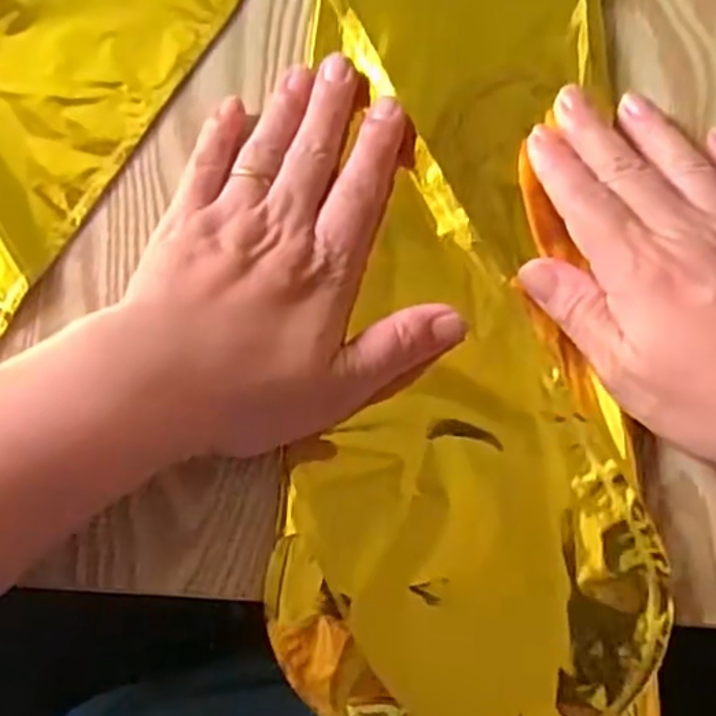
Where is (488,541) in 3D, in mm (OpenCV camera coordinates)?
(46, 65, 303)

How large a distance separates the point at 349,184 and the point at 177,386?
105mm

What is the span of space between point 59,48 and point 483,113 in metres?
0.177

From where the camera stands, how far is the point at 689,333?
0.914ft

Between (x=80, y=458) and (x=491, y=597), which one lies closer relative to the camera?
(x=80, y=458)

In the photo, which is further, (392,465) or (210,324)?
(392,465)

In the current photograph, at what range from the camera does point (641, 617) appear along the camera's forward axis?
0.948 ft

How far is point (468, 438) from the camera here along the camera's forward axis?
1.025 ft

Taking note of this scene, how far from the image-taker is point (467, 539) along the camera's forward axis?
0.304 m

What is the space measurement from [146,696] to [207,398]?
0.759 feet

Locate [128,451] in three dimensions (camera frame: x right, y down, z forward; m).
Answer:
(-0.070, 0.029, 0.256)

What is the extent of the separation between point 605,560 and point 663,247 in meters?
0.109

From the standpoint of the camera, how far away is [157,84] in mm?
342

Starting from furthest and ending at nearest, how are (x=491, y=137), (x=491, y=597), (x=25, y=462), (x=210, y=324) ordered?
(x=491, y=137) > (x=491, y=597) > (x=210, y=324) > (x=25, y=462)

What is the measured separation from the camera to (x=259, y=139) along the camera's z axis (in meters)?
0.323

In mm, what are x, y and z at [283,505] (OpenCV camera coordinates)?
(-27, 53, 303)

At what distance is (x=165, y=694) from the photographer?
1.385 ft

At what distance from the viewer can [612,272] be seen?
0.978 ft

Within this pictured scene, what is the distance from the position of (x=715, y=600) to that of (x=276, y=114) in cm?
24.2

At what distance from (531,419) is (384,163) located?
0.361 ft

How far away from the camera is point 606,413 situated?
0.309m

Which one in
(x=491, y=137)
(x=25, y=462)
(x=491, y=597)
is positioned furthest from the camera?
(x=491, y=137)
